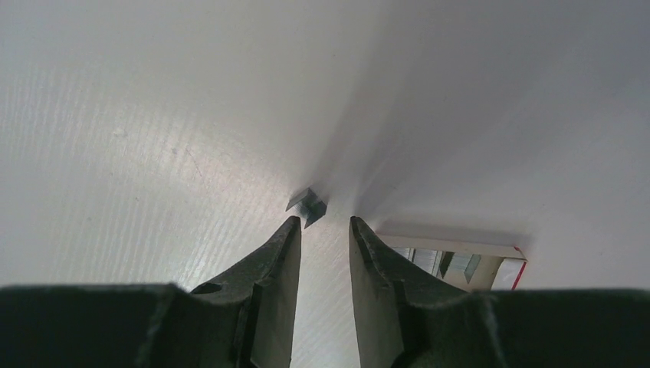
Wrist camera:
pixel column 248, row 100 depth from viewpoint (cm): 13.1
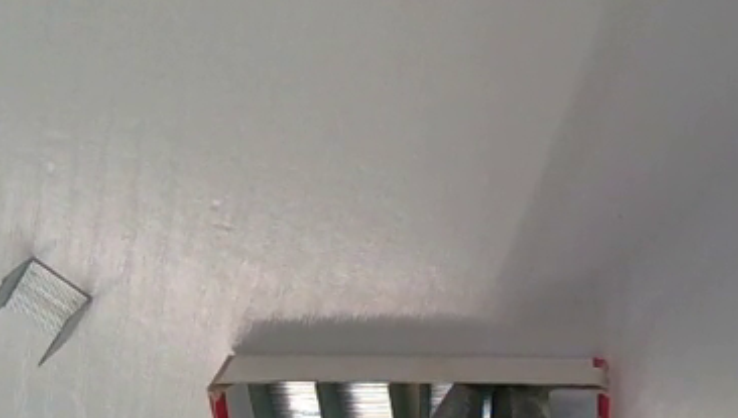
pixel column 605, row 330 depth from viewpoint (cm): 13.8
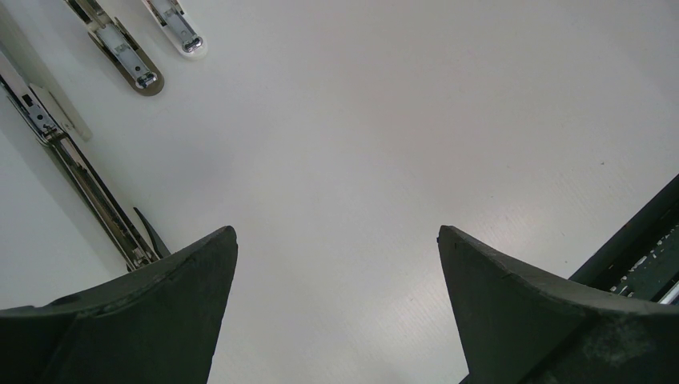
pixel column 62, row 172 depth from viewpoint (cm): 28.1
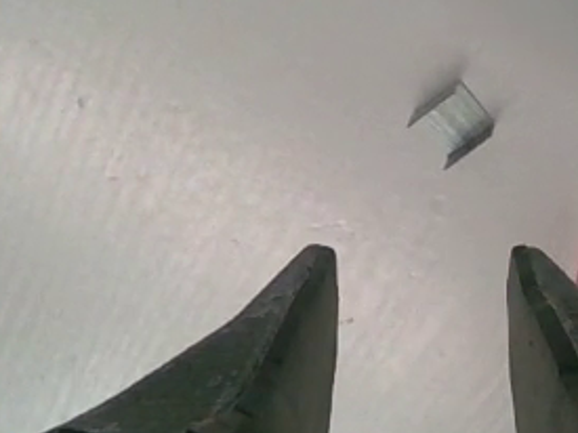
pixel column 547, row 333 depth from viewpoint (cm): 10.0
